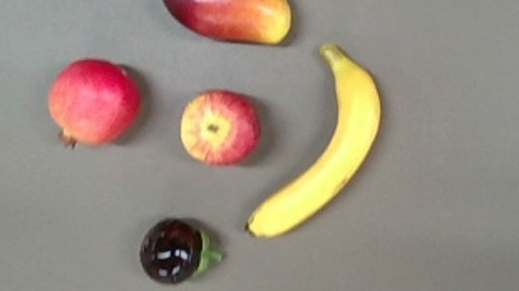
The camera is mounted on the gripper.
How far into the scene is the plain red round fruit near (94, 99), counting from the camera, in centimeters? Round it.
58

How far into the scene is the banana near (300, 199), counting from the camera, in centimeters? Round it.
59

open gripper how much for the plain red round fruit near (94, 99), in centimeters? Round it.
8

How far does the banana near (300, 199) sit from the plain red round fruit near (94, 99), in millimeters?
204

